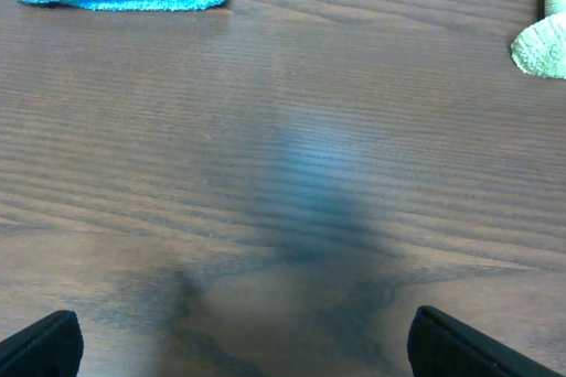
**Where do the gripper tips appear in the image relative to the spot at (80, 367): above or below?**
Above

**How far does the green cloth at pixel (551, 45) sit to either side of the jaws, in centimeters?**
20.8 cm to the right

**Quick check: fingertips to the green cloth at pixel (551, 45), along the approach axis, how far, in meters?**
Around 0.188 m

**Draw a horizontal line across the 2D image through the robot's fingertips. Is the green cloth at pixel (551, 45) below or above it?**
Above

